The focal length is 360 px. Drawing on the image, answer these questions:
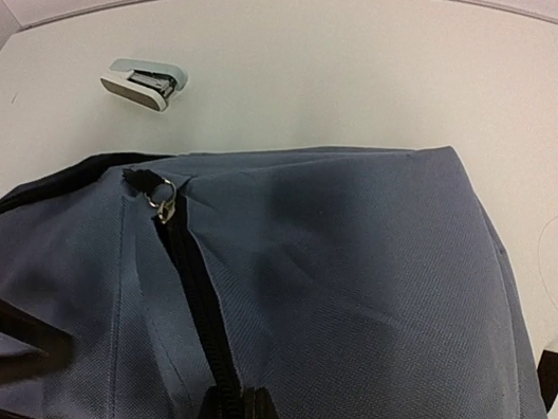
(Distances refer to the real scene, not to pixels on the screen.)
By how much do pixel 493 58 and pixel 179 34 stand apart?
409mm

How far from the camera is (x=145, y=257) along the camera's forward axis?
186mm

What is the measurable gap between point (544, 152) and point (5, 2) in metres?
0.939

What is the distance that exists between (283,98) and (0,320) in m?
0.328

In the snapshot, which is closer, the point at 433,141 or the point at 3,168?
the point at 433,141

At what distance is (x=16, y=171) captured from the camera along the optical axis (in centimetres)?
37.6

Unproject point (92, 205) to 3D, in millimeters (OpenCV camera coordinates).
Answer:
(-119, -3, 212)

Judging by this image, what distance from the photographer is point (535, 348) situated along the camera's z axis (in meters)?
0.241

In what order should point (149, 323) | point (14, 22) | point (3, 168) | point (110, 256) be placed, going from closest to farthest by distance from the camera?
point (149, 323) < point (110, 256) < point (3, 168) < point (14, 22)

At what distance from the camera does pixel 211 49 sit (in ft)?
1.378

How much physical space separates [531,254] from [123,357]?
0.329m

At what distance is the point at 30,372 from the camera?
0.119 metres

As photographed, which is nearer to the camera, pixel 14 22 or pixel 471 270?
pixel 471 270

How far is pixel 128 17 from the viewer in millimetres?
482

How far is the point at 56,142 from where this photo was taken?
15.23 inches

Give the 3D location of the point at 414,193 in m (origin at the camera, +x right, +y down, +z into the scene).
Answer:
(0.067, -0.008, 0.171)

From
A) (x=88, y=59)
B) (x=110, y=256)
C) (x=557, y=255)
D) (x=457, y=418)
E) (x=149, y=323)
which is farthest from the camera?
(x=88, y=59)

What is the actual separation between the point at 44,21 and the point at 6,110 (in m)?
0.265

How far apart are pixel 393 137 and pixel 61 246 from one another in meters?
0.299

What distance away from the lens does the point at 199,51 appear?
421 mm

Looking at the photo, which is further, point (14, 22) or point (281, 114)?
point (14, 22)

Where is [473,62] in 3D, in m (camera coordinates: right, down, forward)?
(0.237, -0.175, 0.374)

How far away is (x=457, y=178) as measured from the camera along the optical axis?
0.173m
